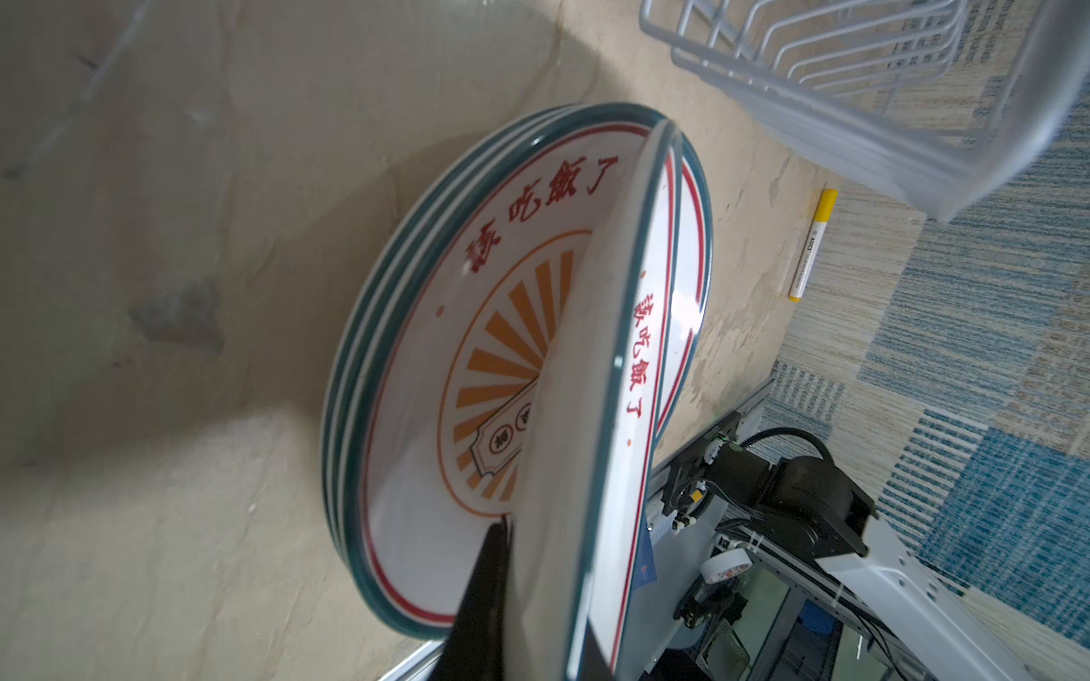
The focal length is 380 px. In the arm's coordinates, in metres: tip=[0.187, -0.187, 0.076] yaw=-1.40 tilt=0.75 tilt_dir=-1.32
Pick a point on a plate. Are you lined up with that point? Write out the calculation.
Plate: pixel (456, 438)
Spot straight below the gripper: (436, 465)
Gap right in the picture ≈ 0.008 m
Gap up in the picture ≈ 0.005 m
Picture right, in the arm's axes = (cos(yaw), sin(yaw)) = (cos(-1.40), sin(-1.40)) = (0.170, -0.985)
Picture up, in the arm's axes = (-sin(yaw), cos(yaw)) = (0.985, 0.170)
Move = gap right × picture right + gap up × picture up = 0.008 × (0.170, -0.985) + 0.005 × (0.985, 0.170) = (0.006, -0.007) m
Target = tip + move = (0.187, -0.187) + (0.006, -0.007) = (0.193, -0.194) m
Length of the move = √(0.006² + (-0.007)²) = 0.009 m
Lined up (within 0.02 m)? 0.009 < 0.02, so yes
